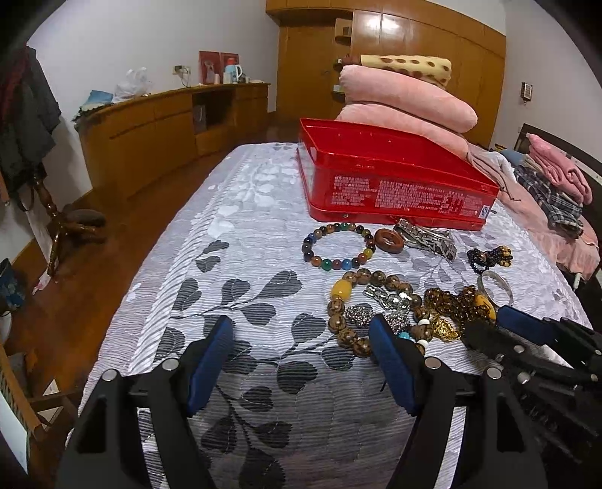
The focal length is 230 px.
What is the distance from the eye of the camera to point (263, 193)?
0.260 meters

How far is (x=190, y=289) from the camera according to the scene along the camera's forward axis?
0.149 m

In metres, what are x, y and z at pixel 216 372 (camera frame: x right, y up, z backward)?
(-0.037, -0.051, -0.088)

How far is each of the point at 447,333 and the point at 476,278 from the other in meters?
0.093

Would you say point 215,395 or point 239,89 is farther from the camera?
point 239,89

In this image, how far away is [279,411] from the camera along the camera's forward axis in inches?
3.80

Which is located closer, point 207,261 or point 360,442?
point 360,442

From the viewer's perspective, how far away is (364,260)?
0.592 feet

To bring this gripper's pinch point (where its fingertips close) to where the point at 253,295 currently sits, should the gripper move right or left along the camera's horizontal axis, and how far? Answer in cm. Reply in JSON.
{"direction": "left", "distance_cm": 3.1}

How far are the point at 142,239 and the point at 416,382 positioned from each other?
1.259 meters

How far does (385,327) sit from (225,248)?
0.450 feet

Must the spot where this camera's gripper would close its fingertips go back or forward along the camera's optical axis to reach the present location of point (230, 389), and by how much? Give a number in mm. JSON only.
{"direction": "back", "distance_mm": 28}

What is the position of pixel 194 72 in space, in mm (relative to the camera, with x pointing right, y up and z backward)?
(-1069, 1855, -1582)

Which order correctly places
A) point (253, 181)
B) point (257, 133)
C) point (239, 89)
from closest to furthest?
point (253, 181) < point (239, 89) < point (257, 133)

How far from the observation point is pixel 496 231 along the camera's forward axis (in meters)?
0.253

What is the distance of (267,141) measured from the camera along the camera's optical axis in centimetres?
213.5

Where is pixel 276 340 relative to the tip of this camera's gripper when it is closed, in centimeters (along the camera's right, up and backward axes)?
(-1.4, -1.4, 0.3)

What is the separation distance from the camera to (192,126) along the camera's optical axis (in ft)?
4.737

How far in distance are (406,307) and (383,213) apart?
0.109 m

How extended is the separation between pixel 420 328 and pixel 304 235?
124 millimetres

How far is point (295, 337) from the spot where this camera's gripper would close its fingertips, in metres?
0.013

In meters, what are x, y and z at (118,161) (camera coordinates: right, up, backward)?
(-1.079, 0.560, -0.965)

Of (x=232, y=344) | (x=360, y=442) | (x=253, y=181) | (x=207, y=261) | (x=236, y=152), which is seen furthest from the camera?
(x=236, y=152)

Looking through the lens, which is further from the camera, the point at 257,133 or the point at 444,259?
the point at 257,133

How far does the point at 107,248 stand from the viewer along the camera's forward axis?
0.915 m

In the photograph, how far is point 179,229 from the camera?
0.202m

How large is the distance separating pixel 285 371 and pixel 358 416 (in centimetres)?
4.6
